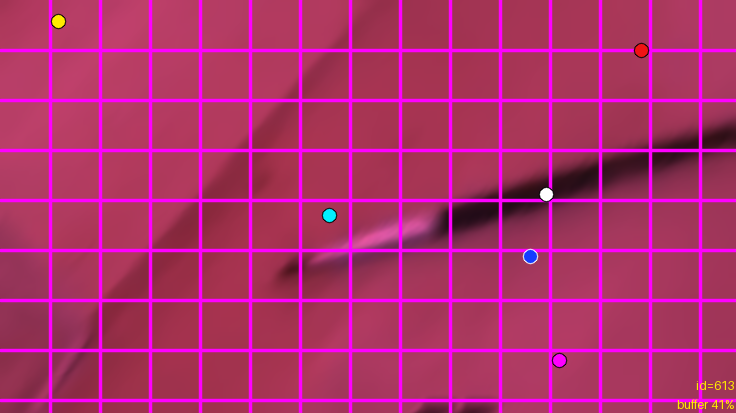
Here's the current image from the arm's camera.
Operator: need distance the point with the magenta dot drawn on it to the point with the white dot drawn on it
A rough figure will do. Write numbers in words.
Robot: Four centimetres.
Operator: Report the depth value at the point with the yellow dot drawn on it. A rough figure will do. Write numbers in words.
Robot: Twenty-two centimetres.
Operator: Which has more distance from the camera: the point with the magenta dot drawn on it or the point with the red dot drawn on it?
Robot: The point with the red dot drawn on it.
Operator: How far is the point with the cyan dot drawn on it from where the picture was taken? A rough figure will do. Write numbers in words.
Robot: Twenty centimetres.
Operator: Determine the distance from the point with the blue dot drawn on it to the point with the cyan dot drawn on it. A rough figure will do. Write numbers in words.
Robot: Five centimetres.
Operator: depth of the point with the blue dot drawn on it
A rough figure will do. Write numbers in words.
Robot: Twenty centimetres.
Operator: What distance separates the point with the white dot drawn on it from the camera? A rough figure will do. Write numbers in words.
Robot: Twenty-one centimetres.
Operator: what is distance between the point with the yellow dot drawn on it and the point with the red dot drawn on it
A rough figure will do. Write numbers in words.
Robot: Fifteen centimetres.
